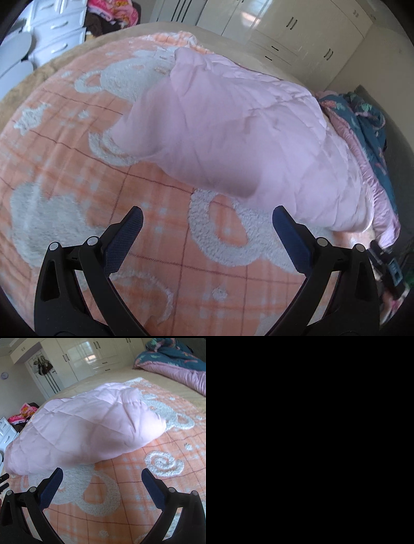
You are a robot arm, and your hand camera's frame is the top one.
Comparing pixel (116, 263) with the orange blanket seen at (77, 160), the nearer to the camera is pixel (116, 263).
Between the pink quilted jacket seen at (232, 139) and the orange blanket seen at (77, 160), the distance is 16.7 cm.
From the lens, pixel (132, 170) is about 16.1 cm away.
Measured from the camera, the closer of the pink quilted jacket seen at (232, 139) and pixel (328, 146) is the pink quilted jacket seen at (232, 139).
